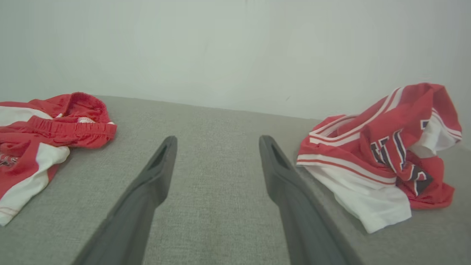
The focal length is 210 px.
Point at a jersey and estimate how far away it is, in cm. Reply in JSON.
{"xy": [368, 153], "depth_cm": 25.7}
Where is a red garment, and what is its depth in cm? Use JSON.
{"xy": [6, 150], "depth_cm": 23.4}
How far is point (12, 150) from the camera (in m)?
0.234
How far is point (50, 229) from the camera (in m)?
0.194
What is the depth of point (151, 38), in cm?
56.7
